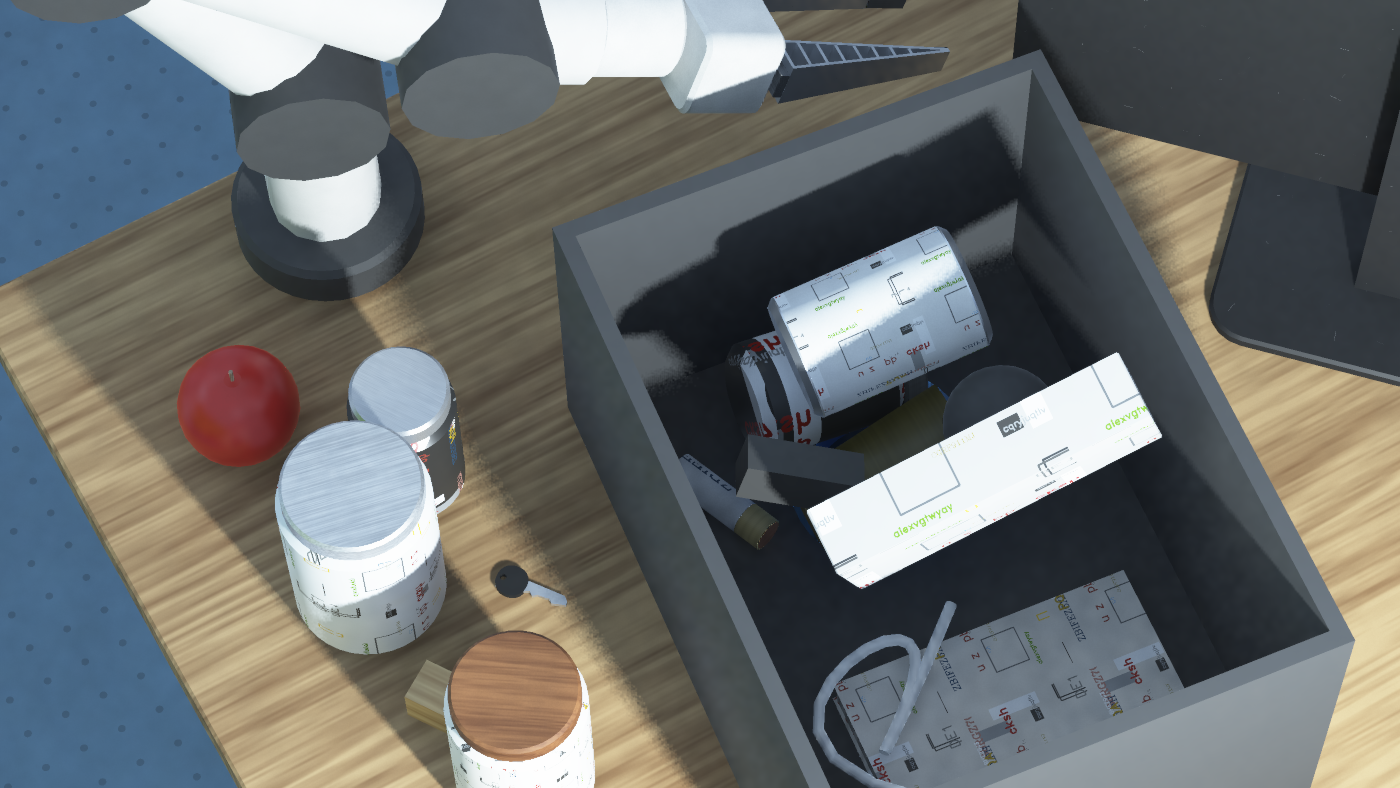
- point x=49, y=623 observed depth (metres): 3.33
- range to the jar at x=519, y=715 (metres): 2.35
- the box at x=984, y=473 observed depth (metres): 2.29
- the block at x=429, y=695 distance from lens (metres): 2.47
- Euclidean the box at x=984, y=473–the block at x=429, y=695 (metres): 0.38
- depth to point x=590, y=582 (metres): 2.53
